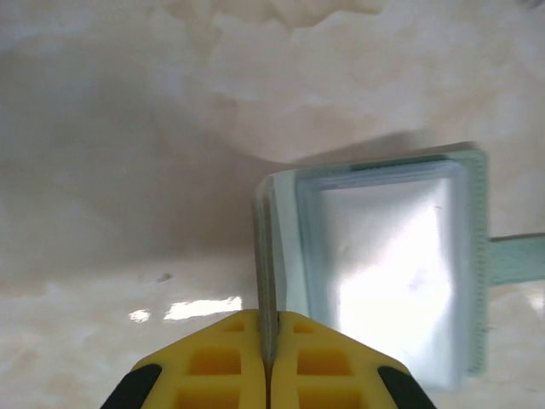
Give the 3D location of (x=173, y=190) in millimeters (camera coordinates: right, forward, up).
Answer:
(-37, 132, 7)

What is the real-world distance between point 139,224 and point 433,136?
0.413 ft

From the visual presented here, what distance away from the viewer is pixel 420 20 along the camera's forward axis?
130mm

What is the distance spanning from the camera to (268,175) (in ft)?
0.441

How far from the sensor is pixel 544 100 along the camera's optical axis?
0.142 metres

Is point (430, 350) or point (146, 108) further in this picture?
point (430, 350)

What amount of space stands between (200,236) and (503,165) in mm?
134

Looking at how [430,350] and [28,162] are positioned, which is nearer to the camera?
[28,162]

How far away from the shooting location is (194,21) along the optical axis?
4.79 inches

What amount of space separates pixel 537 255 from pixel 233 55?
0.163m

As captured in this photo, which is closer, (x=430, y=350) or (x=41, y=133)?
(x=41, y=133)

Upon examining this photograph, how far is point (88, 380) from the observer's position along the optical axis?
0.142m

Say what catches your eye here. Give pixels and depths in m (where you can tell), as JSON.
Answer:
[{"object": "card holder", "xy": [387, 265], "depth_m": 0.136}, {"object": "thin leaf", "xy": [266, 247]}]

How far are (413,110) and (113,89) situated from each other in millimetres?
117

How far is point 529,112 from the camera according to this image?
142mm

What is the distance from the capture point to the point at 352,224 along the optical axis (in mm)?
131

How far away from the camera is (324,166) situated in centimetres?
13.6

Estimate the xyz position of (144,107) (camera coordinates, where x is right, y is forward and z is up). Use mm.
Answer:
(-46, 125, 37)
